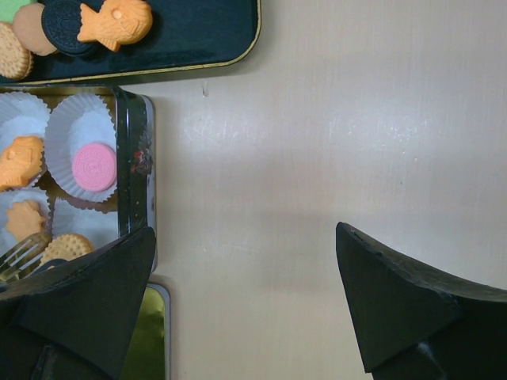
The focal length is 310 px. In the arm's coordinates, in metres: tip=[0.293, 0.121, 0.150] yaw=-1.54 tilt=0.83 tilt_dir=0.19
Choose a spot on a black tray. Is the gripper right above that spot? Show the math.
Black tray: at (196, 33)
Spot straight below the gripper: (274, 205)
Error right in the image ≈ -0.064 m
Error up in the image ≈ 0.148 m
Image right, in the arm's axes = (cos(yaw), sin(yaw)) = (cos(-1.54), sin(-1.54)) = (0.031, -1.000)
Image up, in the arm's axes = (-sin(yaw), cos(yaw)) = (1.000, 0.031)
Move = error right × image right + error up × image up = -0.064 × (0.031, -1.000) + 0.148 × (1.000, 0.031) = (0.146, 0.069) m
Target = tip + move = (0.293, 0.121) + (0.146, 0.069) = (0.439, 0.190) m
Length of the move = √(0.146² + 0.069²) = 0.161 m
Lined up (within 0.02 m)? 0.161 ≥ 0.02, so no
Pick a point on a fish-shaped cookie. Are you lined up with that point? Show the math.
Fish-shaped cookie: at (123, 21)
Spot straight below the gripper: (274, 205)
Error right in the image ≈ -0.117 m
Error up in the image ≈ 0.154 m
Image right, in the arm's axes = (cos(yaw), sin(yaw)) = (cos(-1.54), sin(-1.54)) = (0.031, -1.000)
Image up, in the arm's axes = (-sin(yaw), cos(yaw)) = (1.000, 0.031)
Move = error right × image right + error up × image up = -0.117 × (0.031, -1.000) + 0.154 × (1.000, 0.031) = (0.150, 0.122) m
Target = tip + move = (0.293, 0.121) + (0.150, 0.122) = (0.443, 0.243) m
Length of the move = √(0.150² + 0.122²) = 0.193 m
Lined up (within 0.02 m)? 0.193 ≥ 0.02, so no
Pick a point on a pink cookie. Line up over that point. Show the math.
Pink cookie: at (93, 164)
Spot straight below the gripper: (274, 205)
Error right in the image ≈ -0.162 m
Error up in the image ≈ 0.039 m
Image right, in the arm's axes = (cos(yaw), sin(yaw)) = (cos(-1.54), sin(-1.54)) = (0.031, -1.000)
Image up, in the arm's axes = (-sin(yaw), cos(yaw)) = (1.000, 0.031)
Move = error right × image right + error up × image up = -0.162 × (0.031, -1.000) + 0.039 × (1.000, 0.031) = (0.034, 0.163) m
Target = tip + move = (0.293, 0.121) + (0.034, 0.163) = (0.327, 0.284) m
Length of the move = √(0.034² + 0.163²) = 0.167 m
Lined up before the move (within 0.02 m)? 0.167 ≥ 0.02, so no
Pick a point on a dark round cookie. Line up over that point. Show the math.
Dark round cookie: at (62, 13)
Spot straight below the gripper: (274, 205)
Error right in the image ≈ -0.173 m
Error up in the image ≈ 0.164 m
Image right, in the arm's axes = (cos(yaw), sin(yaw)) = (cos(-1.54), sin(-1.54)) = (0.031, -1.000)
Image up, in the arm's axes = (-sin(yaw), cos(yaw)) = (1.000, 0.031)
Move = error right × image right + error up × image up = -0.173 × (0.031, -1.000) + 0.164 × (1.000, 0.031) = (0.159, 0.178) m
Target = tip + move = (0.293, 0.121) + (0.159, 0.178) = (0.452, 0.299) m
Length of the move = √(0.159² + 0.178²) = 0.239 m
Lined up before the move (within 0.02 m)? 0.239 ≥ 0.02, so no
